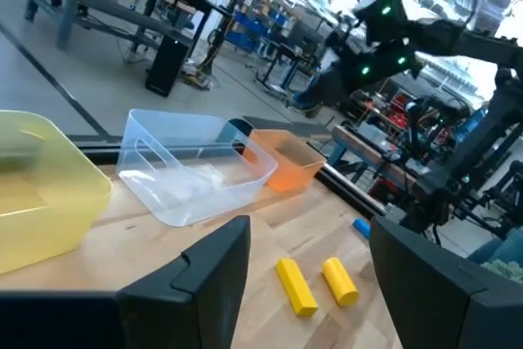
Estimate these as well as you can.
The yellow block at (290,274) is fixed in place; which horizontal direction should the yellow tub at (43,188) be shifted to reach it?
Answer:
right
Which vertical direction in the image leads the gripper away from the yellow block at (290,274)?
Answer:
up
